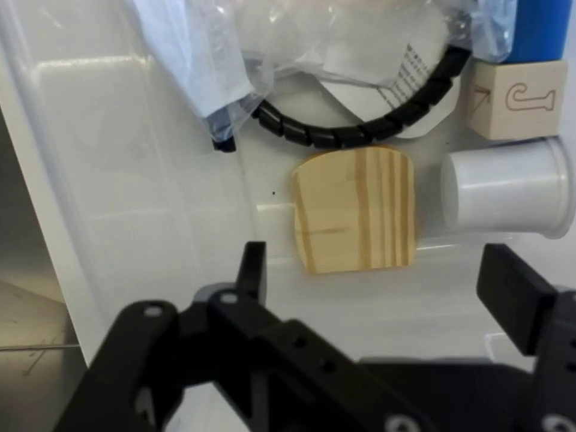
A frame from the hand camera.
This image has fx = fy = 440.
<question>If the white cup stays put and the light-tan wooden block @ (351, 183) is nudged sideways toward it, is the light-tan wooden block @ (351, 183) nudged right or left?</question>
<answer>right</answer>
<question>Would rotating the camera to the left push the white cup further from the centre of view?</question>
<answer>yes</answer>
